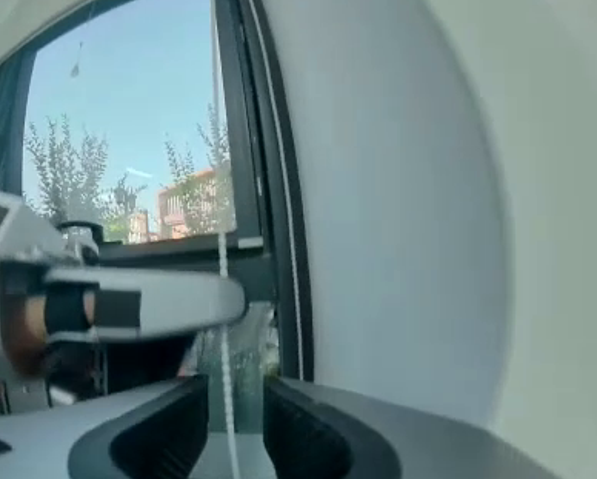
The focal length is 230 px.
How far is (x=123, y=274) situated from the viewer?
0.082 meters

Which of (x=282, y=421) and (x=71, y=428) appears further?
(x=282, y=421)

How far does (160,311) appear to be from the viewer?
0.282ft

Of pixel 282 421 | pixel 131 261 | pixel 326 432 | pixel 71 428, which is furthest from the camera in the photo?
pixel 131 261

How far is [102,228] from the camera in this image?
37.5 centimetres

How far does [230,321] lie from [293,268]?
0.583 ft

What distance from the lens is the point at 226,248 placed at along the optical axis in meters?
0.291

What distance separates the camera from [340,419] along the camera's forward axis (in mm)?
62

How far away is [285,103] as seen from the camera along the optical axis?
277 millimetres

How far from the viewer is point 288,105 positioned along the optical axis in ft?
0.908

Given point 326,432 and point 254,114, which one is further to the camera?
point 254,114

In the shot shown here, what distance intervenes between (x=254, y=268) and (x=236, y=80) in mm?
279

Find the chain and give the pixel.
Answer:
(230, 407)

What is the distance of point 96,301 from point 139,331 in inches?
0.94

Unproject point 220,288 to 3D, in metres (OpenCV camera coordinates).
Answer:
(-0.036, 0.023, 0.103)

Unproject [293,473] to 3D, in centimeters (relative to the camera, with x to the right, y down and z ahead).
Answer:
(0.4, 9.0, 6.7)

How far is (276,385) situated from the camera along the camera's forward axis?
89 mm
